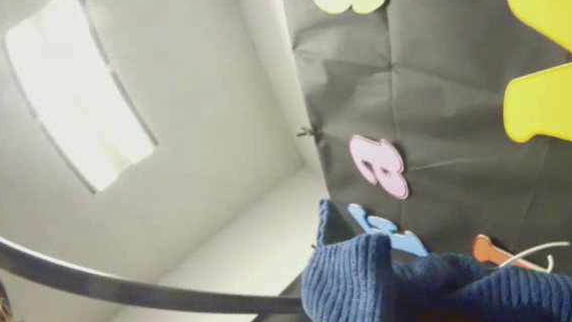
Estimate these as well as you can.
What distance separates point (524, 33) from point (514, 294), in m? ~0.479 m.
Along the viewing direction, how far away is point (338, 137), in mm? ~1023 mm.
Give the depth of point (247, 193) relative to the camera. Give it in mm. ~2167 mm.
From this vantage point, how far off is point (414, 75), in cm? ~62.3 cm.
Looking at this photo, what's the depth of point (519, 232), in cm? ~53.7 cm.
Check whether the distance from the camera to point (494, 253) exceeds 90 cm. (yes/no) No.
